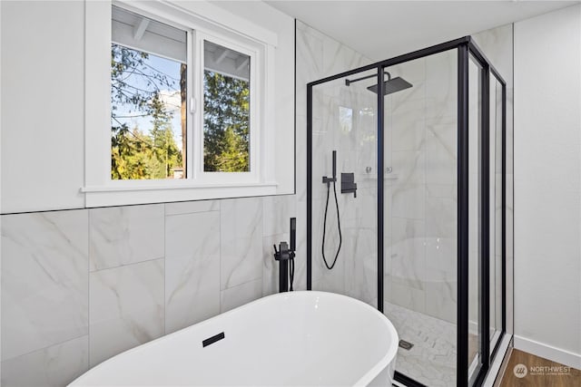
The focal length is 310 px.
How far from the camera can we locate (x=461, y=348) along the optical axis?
5.73ft

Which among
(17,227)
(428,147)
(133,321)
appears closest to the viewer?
(17,227)

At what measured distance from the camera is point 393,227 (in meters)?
2.03

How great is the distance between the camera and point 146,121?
172 centimetres

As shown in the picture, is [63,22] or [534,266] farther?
[534,266]

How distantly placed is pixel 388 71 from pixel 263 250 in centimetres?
143

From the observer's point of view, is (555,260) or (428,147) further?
(555,260)

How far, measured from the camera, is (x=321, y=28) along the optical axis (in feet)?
8.37

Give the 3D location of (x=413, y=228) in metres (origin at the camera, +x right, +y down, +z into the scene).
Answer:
(0.77, 0.22, 1.96)

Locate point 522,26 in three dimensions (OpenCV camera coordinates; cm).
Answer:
(182, -131, 245)

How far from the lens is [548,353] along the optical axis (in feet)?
7.85

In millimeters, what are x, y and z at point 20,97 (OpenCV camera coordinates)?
(-1073, -382, 1244)

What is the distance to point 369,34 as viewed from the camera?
2666mm

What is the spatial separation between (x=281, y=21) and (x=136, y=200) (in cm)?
165

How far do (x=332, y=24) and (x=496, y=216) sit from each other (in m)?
1.92

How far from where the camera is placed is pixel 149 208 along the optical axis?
1.61 m

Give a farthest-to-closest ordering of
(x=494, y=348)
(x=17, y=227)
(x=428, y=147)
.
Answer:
(x=494, y=348), (x=428, y=147), (x=17, y=227)

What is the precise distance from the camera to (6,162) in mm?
1219

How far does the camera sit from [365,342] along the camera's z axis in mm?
1663

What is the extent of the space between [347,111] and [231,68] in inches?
35.1

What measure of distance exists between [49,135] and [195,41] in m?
0.97

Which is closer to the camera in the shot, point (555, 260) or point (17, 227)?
point (17, 227)

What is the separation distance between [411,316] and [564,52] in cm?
222
